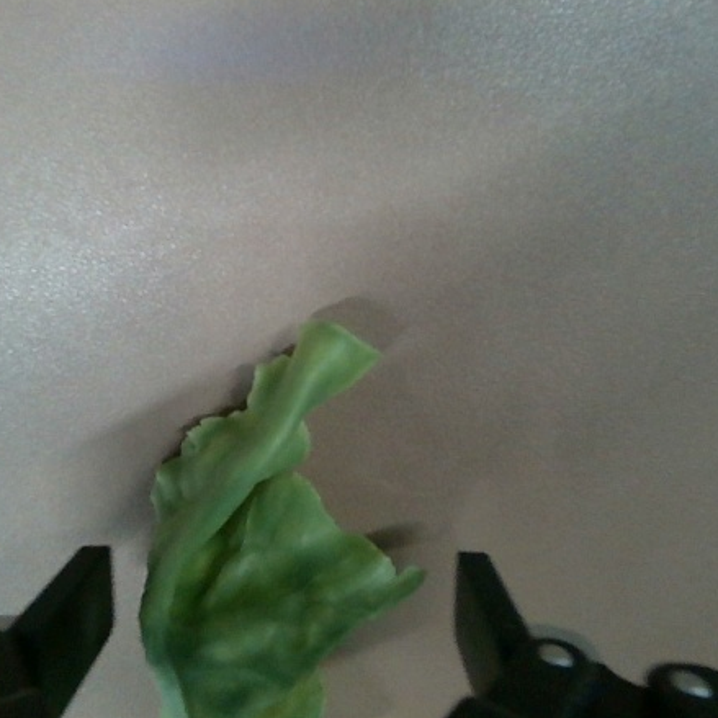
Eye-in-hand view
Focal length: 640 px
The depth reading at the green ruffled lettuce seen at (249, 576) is 14 cm.
